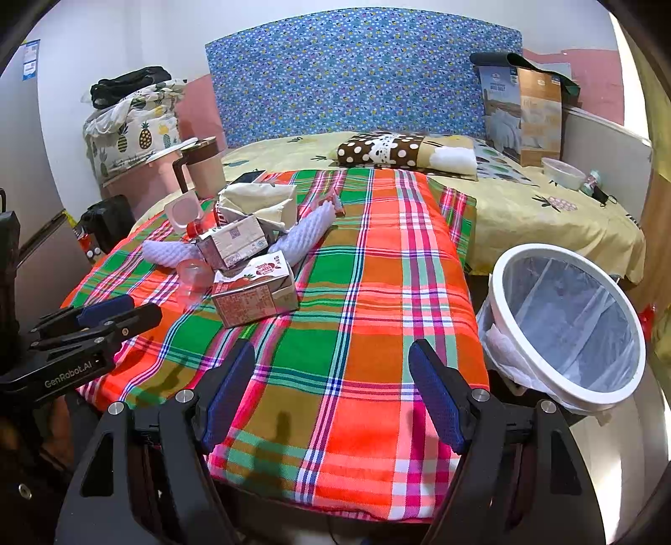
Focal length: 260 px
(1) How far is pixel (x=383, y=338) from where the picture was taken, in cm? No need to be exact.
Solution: ~20 centimetres
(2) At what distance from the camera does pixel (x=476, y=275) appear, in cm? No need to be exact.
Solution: ~64 centimetres
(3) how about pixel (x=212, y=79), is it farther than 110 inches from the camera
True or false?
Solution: false
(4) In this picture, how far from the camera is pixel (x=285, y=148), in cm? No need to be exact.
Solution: ~120 centimetres
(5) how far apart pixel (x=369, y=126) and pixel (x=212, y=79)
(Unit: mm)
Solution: ~1072 millimetres
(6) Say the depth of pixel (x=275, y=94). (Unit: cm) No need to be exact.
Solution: ~124 centimetres
